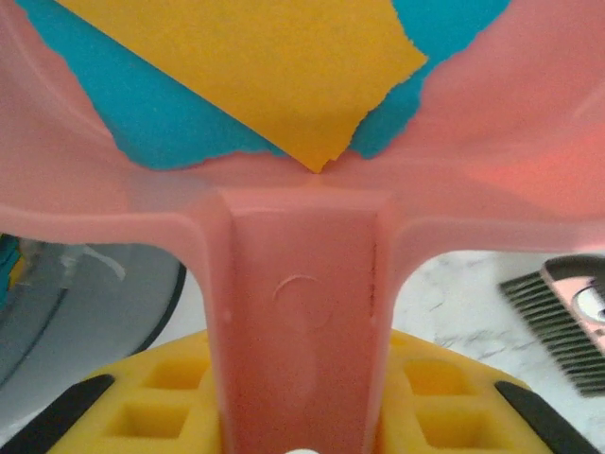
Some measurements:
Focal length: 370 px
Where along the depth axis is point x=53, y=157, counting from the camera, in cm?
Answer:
7 centimeters
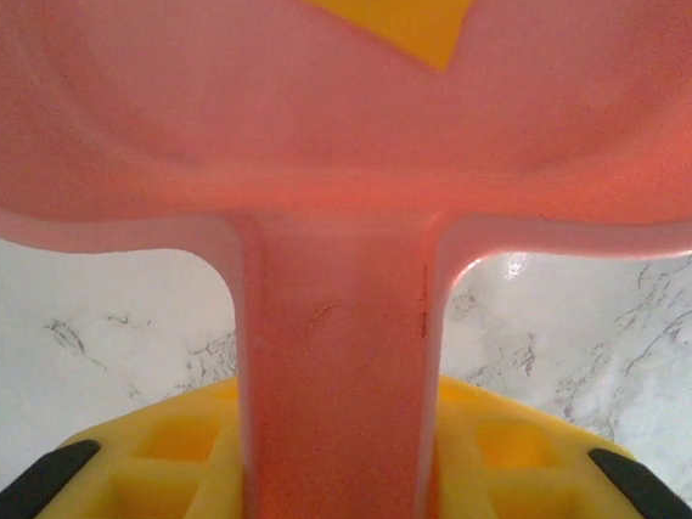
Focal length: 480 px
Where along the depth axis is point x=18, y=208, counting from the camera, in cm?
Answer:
6 centimeters
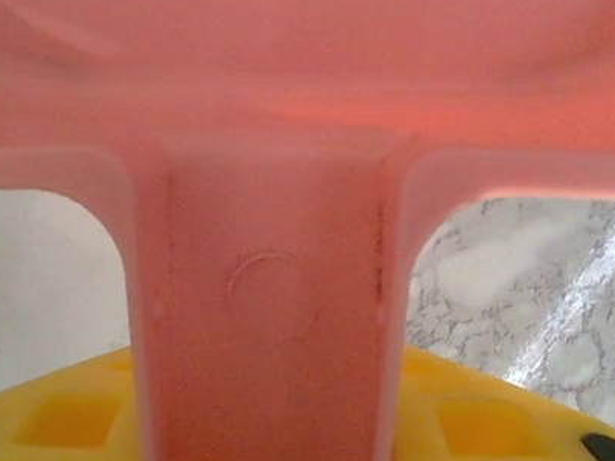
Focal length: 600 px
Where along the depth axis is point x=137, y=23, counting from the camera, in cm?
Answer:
8 centimeters
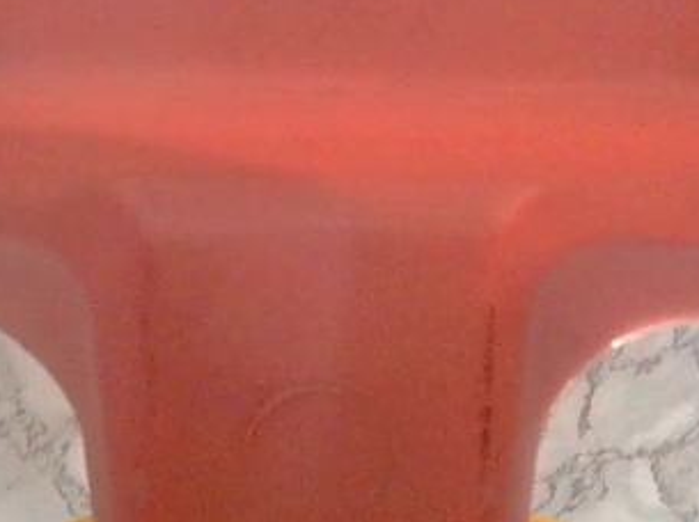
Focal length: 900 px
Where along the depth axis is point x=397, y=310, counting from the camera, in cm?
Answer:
5 centimeters
